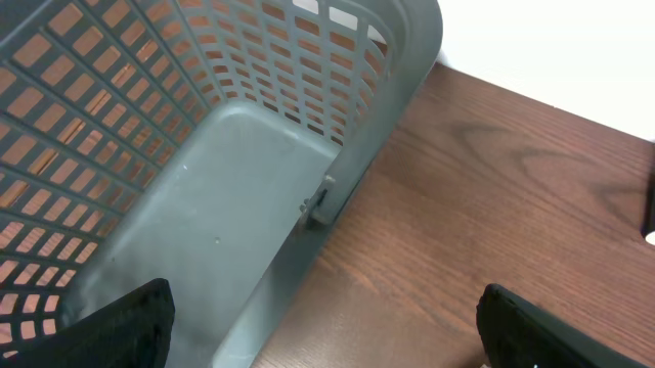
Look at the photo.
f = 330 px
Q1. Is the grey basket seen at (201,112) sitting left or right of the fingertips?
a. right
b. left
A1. b

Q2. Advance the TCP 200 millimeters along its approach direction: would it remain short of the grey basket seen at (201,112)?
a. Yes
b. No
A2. a

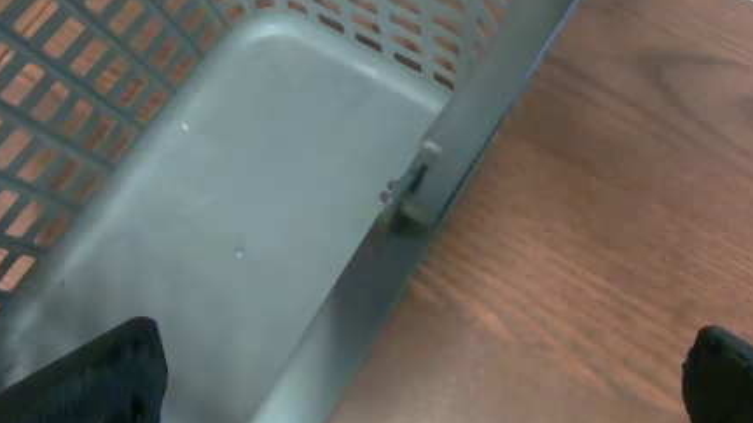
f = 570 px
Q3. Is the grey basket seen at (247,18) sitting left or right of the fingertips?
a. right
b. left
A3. b

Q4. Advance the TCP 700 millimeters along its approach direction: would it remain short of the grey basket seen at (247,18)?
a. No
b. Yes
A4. a

